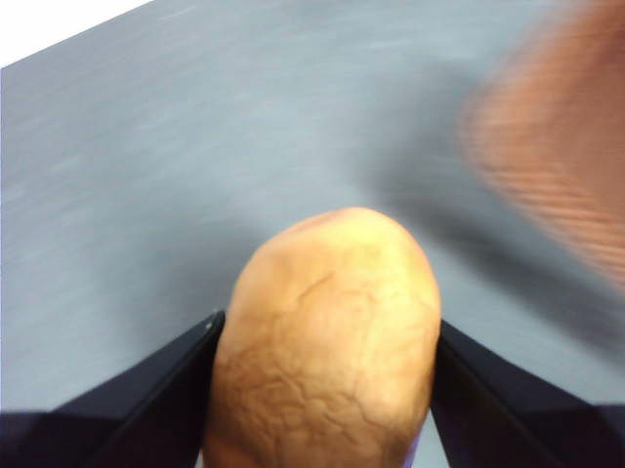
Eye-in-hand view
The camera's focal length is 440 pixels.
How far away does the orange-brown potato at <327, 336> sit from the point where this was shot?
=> 8.8 centimeters.
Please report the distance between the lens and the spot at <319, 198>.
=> 47.5 centimeters.
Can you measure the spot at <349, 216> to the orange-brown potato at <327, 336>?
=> 3.1 centimeters.
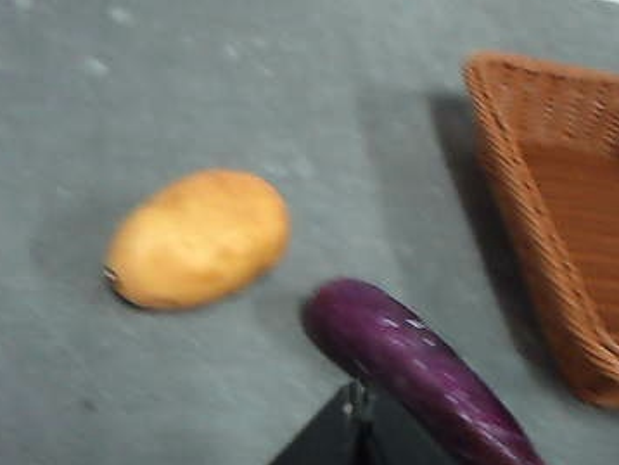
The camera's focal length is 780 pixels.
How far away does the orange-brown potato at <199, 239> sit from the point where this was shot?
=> 36.1 centimeters.
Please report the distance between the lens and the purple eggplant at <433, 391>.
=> 35.8 centimeters.
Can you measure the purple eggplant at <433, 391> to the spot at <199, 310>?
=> 12.3 centimeters.
